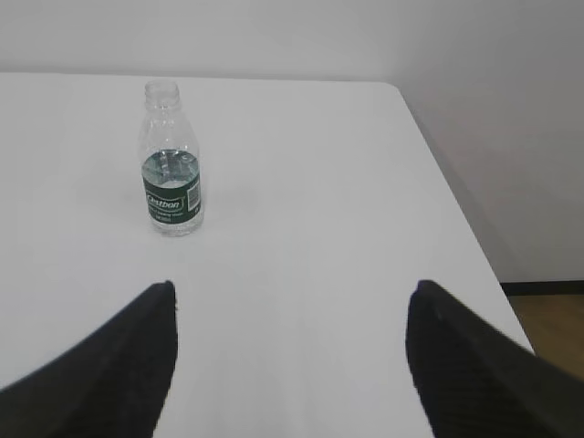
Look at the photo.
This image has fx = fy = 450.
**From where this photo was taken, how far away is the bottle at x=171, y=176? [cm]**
42.8

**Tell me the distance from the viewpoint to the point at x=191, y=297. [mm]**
421

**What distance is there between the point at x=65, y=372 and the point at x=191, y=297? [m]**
0.354

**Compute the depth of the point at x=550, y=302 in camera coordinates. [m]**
1.407

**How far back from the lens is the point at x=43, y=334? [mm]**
380

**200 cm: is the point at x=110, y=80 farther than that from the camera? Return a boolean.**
false

